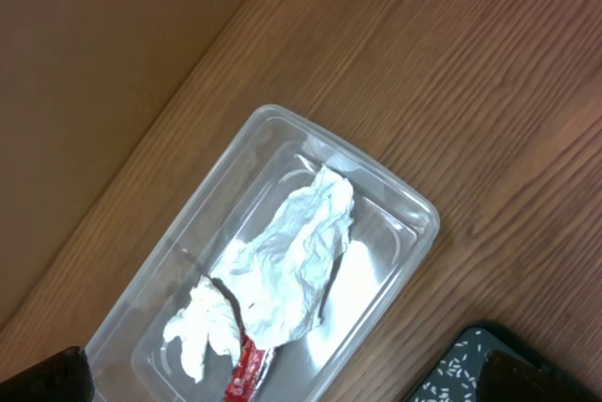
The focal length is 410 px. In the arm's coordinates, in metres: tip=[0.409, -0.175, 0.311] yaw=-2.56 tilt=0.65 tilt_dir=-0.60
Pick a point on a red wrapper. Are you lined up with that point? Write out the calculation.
Red wrapper: pixel (249, 373)
Where the gripper would land, going straight down: (373, 309)
Gap right in the picture ≈ -0.116 m
Gap up in the picture ≈ -0.061 m
Picture right, in the arm's axes = (cos(yaw), sin(yaw)) = (cos(-2.56), sin(-2.56)) = (-0.836, -0.549)
Picture up, in the arm's axes = (-sin(yaw), cos(yaw)) = (0.549, -0.836)
Move = gap right × picture right + gap up × picture up = -0.116 × (-0.836, -0.549) + (-0.061) × (0.549, -0.836) = (0.063, 0.115) m
New position = tip + move = (0.409, -0.175) + (0.063, 0.115) = (0.472, -0.060) m
Length of the move = √(0.063² + 0.115²) = 0.131 m
Lined up (within 0.02 m)? 0.131 ≥ 0.02, so no
